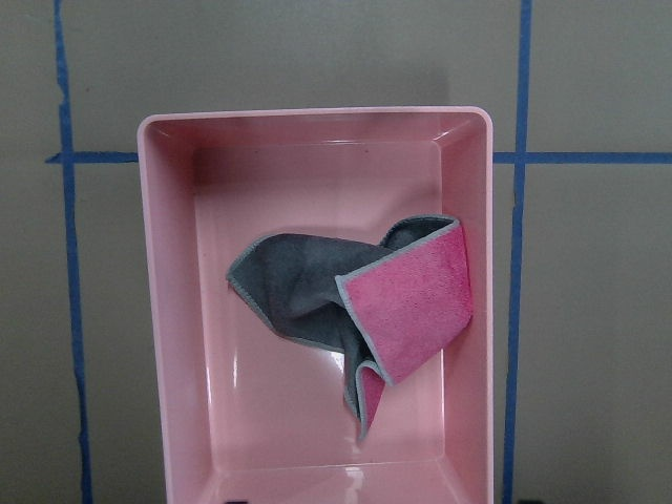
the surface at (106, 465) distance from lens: 45.4 cm
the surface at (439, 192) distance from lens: 44.1 cm
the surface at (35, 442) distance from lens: 44.9 cm
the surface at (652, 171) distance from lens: 45.3 cm
